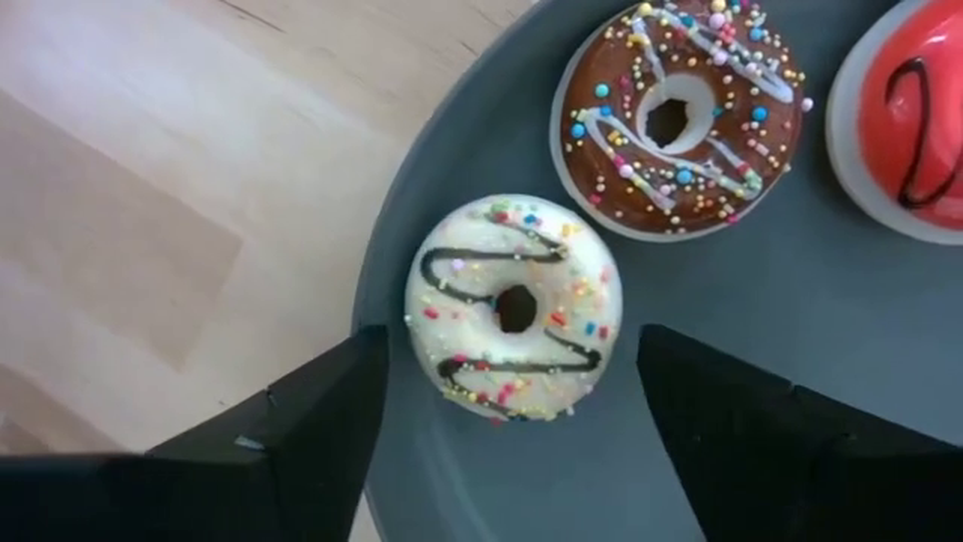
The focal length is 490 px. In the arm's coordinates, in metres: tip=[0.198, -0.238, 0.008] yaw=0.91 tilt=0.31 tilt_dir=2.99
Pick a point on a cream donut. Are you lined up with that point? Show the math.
Cream donut: at (513, 307)
Going straight down, the gripper lands at: (525, 351)
Gap right in the picture ≈ -0.002 m
Gap up in the picture ≈ 0.010 m
Picture right, in the arm's axes = (cos(yaw), sin(yaw)) = (cos(0.91), sin(0.91)) = (0.614, 0.790)
Picture up, in the arm's axes = (-sin(yaw), cos(yaw)) = (-0.790, 0.614)
Move = gap right · picture right + gap up · picture up = -0.002 · (0.614, 0.790) + 0.010 · (-0.790, 0.614) = (-0.009, 0.005) m
New position = tip + move = (0.198, -0.238) + (-0.009, 0.005) = (0.189, -0.233) m
Length of the move = √((-0.009)² + 0.005²) = 0.010 m
Lined up (within 0.02 m)? 0.010 < 0.02, so yes
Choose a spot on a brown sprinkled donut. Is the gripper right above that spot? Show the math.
Brown sprinkled donut: at (680, 112)
Going straight down, the gripper lands at: (525, 351)
Gap right in the picture ≈ 0.032 m
Gap up in the picture ≈ 0.052 m
Picture right, in the arm's axes = (cos(yaw), sin(yaw)) = (cos(0.91), sin(0.91)) = (0.614, 0.790)
Picture up, in the arm's axes = (-sin(yaw), cos(yaw)) = (-0.790, 0.614)
Move = gap right · picture right + gap up · picture up = 0.032 · (0.614, 0.790) + 0.052 · (-0.790, 0.614) = (-0.021, 0.057) m
New position = tip + move = (0.198, -0.238) + (-0.021, 0.057) = (0.177, -0.181) m
Length of the move = √((-0.021)² + 0.057²) = 0.061 m
Lined up (within 0.02 m)? 0.061 ≥ 0.02, so no
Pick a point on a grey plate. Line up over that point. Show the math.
Grey plate: at (632, 452)
Going straight down, the gripper lands at: (525, 351)
Gap right in the picture ≈ 0.026 m
Gap up in the picture ≈ -0.027 m
Picture right, in the arm's axes = (cos(yaw), sin(yaw)) = (cos(0.91), sin(0.91)) = (0.614, 0.790)
Picture up, in the arm's axes = (-sin(yaw), cos(yaw)) = (-0.790, 0.614)
Move = gap right · picture right + gap up · picture up = 0.026 · (0.614, 0.790) + (-0.027) · (-0.790, 0.614) = (0.037, 0.004) m
New position = tip + move = (0.198, -0.238) + (0.037, 0.004) = (0.235, -0.234) m
Length of the move = √(0.037² + 0.004²) = 0.037 m
Already lined up (within 0.02 m)? 0.037 ≥ 0.02, so no
